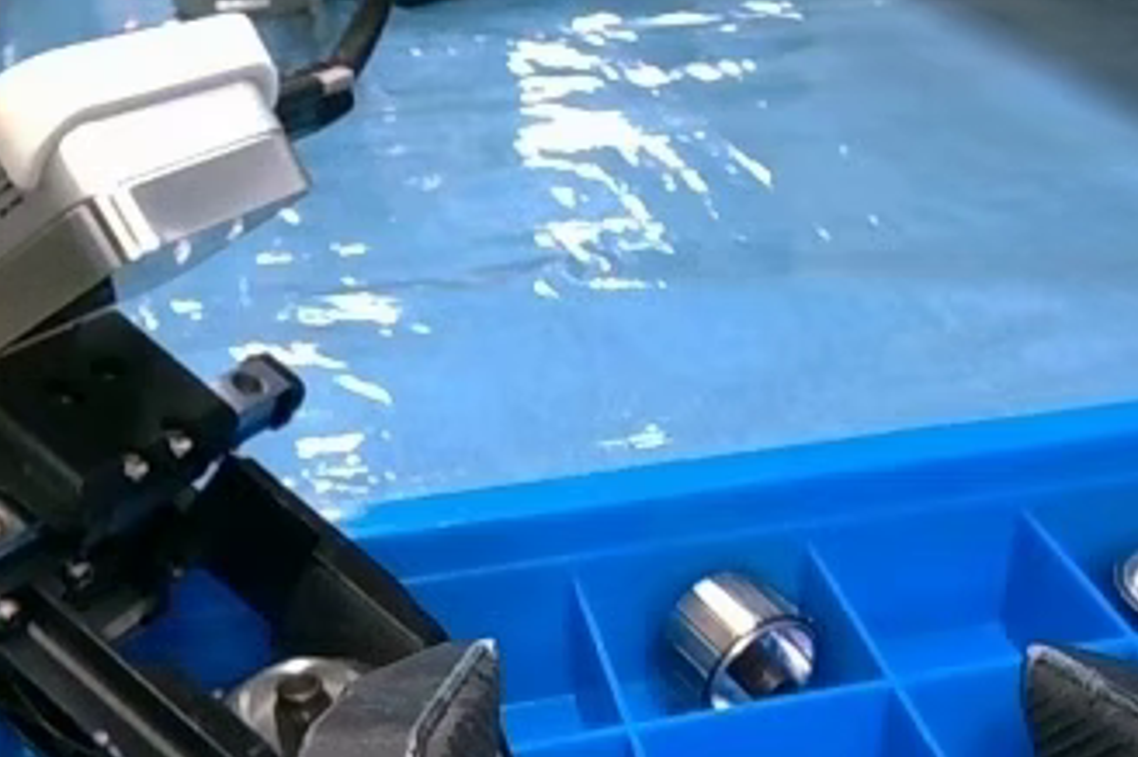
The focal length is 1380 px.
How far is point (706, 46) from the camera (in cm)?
73.5
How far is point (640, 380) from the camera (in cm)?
43.1
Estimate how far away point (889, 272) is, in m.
0.495
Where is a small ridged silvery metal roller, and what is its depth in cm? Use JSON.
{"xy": [737, 640], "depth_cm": 27.0}
